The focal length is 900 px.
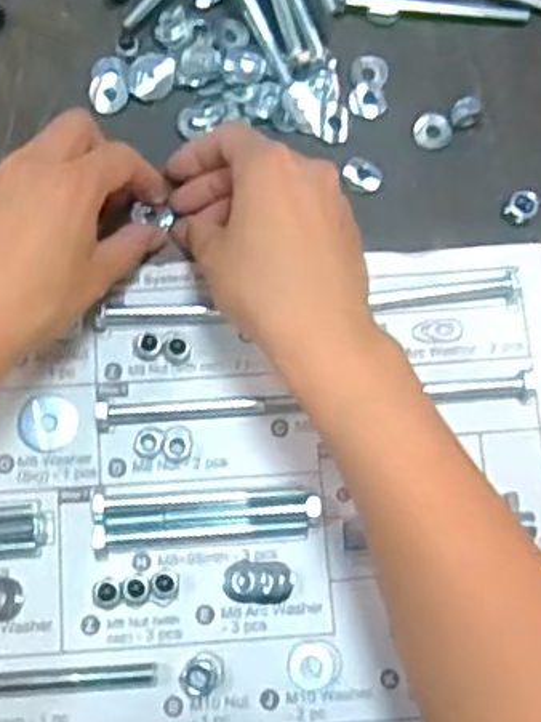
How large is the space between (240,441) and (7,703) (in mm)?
161

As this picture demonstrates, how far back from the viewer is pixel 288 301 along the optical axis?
369mm

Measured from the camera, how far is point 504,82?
1.611 feet

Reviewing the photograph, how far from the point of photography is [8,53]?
478mm

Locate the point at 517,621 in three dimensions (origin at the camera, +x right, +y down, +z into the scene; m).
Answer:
(0.089, 0.094, 0.327)

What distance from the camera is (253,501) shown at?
43.0 centimetres

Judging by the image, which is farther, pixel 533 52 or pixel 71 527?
pixel 533 52

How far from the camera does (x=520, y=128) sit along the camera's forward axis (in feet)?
1.596

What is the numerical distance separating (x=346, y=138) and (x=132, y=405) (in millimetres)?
182

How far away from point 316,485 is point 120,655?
120 millimetres

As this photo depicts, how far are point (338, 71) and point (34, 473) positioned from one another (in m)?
0.262

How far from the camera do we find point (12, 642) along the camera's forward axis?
0.408 m

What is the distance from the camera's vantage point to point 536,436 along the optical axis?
0.442 metres

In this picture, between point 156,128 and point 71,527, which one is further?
point 156,128

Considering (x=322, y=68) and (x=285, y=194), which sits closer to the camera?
(x=285, y=194)

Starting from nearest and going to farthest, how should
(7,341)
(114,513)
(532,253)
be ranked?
(7,341)
(114,513)
(532,253)

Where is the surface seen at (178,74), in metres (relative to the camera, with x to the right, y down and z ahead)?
(-0.049, -0.151, 0.477)

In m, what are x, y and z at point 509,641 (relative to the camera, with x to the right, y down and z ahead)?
(0.086, 0.101, 0.326)

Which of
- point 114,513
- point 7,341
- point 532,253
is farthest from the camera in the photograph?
point 532,253

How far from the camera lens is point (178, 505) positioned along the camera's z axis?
427 millimetres

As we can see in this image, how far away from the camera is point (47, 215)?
0.375 metres

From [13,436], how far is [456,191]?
25.9 cm

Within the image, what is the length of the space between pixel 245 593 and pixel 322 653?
0.146 ft
